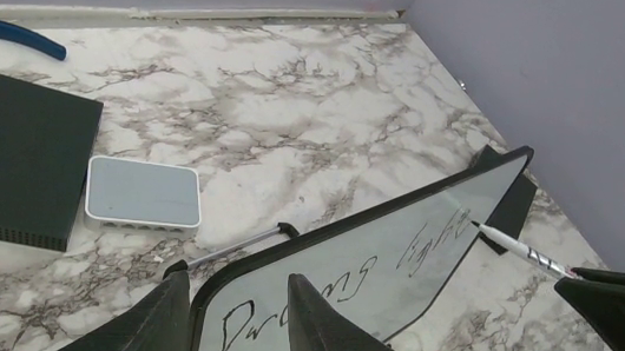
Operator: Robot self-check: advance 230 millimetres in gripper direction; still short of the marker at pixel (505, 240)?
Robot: no
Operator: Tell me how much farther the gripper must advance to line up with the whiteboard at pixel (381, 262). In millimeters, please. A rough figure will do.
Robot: 89
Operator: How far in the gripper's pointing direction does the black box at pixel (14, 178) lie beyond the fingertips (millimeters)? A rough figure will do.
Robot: 191
